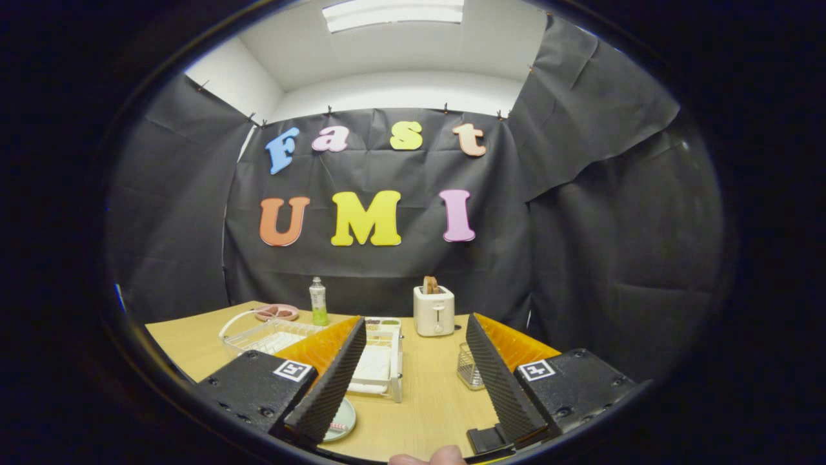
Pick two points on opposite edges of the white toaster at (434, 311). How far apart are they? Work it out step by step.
Physical span ≈ 12.3 cm
Edges: (413, 311), (453, 311)
Span in the image = 453 - 413 = 40 px
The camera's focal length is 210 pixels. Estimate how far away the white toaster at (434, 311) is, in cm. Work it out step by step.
Distance from the camera = focal length × physical span / span in the image = 210 × 12.3 / 40 = 64.6 cm
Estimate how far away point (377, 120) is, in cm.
104.8
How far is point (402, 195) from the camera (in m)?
1.008
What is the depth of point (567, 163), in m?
0.624
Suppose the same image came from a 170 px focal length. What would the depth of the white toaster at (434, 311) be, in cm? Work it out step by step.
Distance from the camera = focal length × physical span / span in the image = 170 × 12.3 / 40 = 52.3 cm
